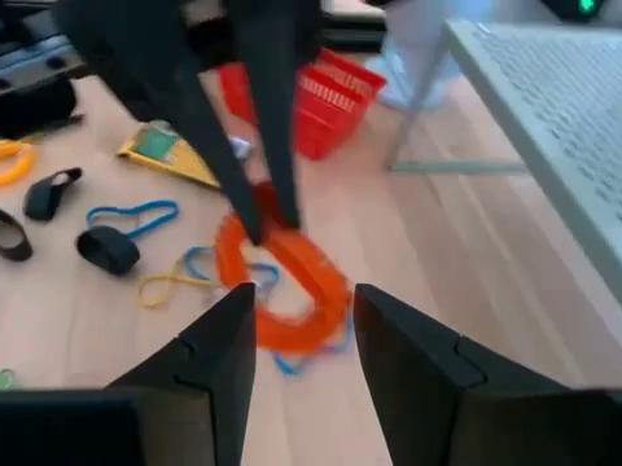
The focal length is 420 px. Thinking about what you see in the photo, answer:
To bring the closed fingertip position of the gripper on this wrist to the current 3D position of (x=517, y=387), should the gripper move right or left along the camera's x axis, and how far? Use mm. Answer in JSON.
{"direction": "right", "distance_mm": 29}

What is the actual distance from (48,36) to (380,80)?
0.357 meters

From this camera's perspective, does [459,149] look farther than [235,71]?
Yes

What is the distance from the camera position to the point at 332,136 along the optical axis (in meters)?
0.404

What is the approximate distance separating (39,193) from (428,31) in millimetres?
399

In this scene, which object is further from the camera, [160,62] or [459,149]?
[459,149]

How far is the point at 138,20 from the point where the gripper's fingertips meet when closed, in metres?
0.096

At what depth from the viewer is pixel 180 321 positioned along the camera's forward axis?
29.5 centimetres

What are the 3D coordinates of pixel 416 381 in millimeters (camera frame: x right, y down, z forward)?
(18, 25, 74)

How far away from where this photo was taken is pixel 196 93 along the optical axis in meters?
0.128

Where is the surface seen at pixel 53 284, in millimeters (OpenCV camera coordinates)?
(-190, 38, 292)

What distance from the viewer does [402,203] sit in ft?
1.357

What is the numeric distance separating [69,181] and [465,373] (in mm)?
368

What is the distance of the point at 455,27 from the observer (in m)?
0.323

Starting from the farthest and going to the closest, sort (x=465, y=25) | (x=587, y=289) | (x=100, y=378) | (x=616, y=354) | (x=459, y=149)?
(x=459, y=149), (x=587, y=289), (x=616, y=354), (x=465, y=25), (x=100, y=378)

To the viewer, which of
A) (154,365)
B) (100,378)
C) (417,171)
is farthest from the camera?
(417,171)

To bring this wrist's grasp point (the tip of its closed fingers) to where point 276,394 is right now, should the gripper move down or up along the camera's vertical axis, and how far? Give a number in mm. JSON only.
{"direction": "down", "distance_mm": 89}

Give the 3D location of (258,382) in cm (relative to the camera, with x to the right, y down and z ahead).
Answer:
(-3.6, 10.1, 28.1)

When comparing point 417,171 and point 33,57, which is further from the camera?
point 417,171

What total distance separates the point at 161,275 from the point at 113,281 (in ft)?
0.116

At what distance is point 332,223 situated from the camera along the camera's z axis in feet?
1.251

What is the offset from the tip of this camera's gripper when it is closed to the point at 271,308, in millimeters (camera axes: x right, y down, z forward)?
(-30, 39, 207)

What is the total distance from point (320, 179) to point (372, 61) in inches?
9.37

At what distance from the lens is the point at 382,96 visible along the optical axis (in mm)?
511

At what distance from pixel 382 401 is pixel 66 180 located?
13.63 inches

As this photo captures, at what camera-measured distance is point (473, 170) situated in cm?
46.6

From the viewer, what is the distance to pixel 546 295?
0.377 meters
